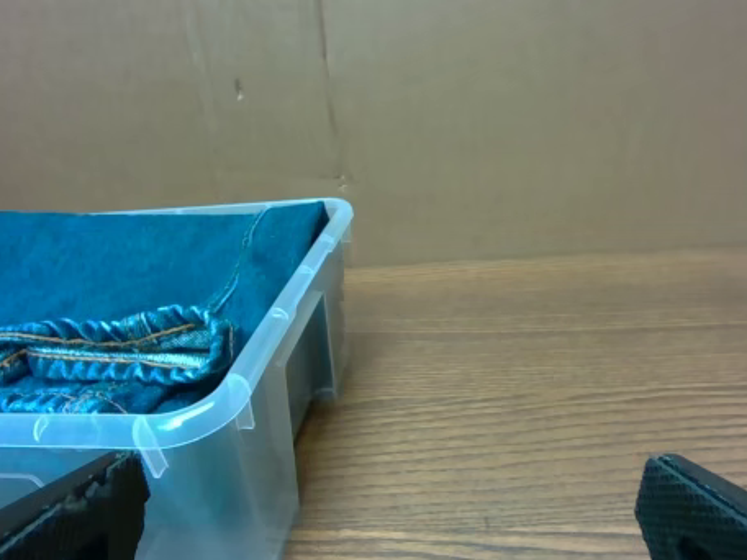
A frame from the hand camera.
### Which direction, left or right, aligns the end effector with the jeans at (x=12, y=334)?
Left.

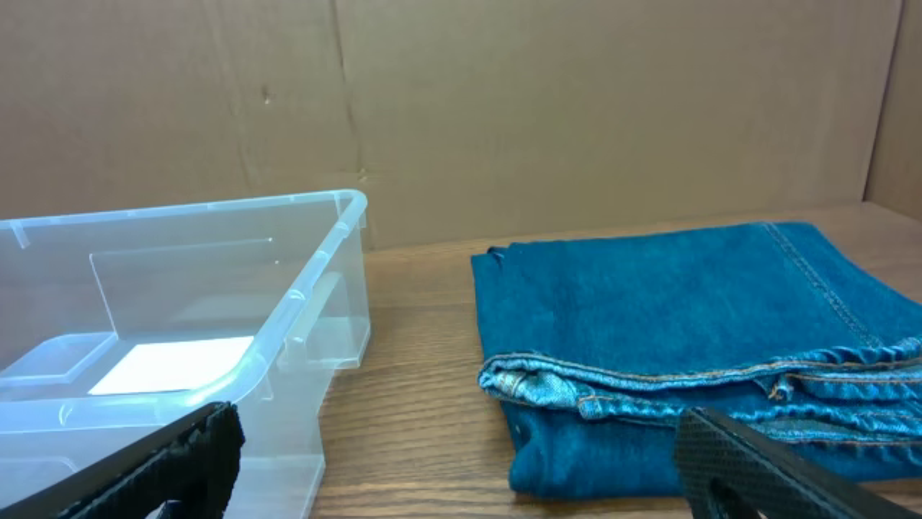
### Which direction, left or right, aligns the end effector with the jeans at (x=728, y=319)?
Right.

